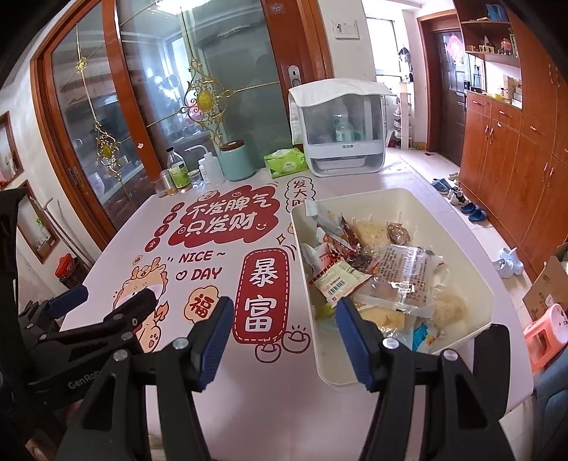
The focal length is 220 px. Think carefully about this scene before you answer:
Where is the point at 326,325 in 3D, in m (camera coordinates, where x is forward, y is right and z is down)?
(0.298, 0.061, 0.118)

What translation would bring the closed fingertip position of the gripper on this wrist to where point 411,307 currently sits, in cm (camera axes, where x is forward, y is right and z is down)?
(9.0, 15.0, 3.9)

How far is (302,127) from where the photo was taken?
55.8cm

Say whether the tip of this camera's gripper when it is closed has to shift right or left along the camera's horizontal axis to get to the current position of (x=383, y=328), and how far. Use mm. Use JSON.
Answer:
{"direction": "right", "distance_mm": 122}

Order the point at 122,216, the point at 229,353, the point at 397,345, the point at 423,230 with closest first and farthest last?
the point at 397,345 → the point at 229,353 → the point at 423,230 → the point at 122,216

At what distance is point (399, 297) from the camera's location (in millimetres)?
230

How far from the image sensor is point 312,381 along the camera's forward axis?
247mm

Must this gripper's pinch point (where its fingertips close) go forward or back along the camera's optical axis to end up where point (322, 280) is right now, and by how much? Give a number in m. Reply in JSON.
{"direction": "forward", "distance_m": 0.185}

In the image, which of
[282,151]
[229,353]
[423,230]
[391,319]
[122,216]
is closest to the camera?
[391,319]

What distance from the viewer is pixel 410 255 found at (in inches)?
10.26

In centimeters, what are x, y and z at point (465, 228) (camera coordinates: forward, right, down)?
(37.9, 42.6, -3.6)

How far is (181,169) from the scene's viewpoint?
76.3 centimetres

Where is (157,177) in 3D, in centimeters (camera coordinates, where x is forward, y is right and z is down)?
(81.8, -56.8, -29.7)

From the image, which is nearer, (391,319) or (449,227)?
(391,319)

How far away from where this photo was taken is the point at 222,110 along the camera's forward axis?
0.696m

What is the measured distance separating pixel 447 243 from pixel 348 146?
411mm

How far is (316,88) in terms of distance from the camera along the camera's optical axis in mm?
485

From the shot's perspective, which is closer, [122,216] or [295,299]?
[295,299]

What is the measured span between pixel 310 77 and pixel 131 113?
2.469ft

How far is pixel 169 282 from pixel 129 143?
0.852m

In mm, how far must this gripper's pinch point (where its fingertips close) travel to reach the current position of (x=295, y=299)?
231

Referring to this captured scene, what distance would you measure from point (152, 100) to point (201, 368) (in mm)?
1011

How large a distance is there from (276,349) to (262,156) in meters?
0.749

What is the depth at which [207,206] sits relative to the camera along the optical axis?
26.32 inches

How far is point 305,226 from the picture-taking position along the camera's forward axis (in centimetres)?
39.7

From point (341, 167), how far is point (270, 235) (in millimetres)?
339

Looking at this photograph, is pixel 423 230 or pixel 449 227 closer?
pixel 423 230
